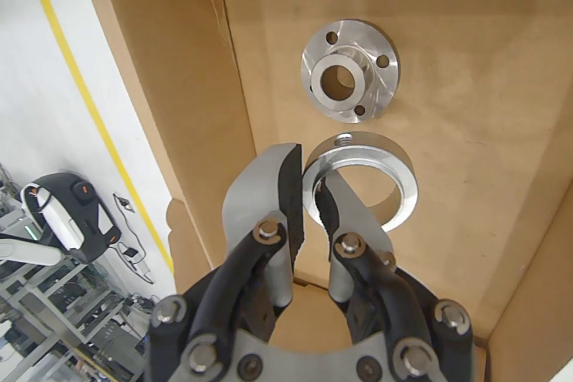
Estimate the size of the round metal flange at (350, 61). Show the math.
Physical span ≈ 5.4 cm
Opposite edges: (350, 19), (350, 122)
Apparent span = 122 - 19 = 103 px
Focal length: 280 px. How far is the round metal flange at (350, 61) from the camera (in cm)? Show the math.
Distance = focal length × physical span / apparent span = 280 × 5.4 / 103 = 14.7 cm
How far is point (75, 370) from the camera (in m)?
2.865
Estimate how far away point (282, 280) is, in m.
0.090
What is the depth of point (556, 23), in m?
0.108
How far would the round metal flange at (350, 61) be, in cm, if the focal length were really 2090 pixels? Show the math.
Distance = focal length × physical span / apparent span = 2090 × 5.4 / 103 = 109.6 cm
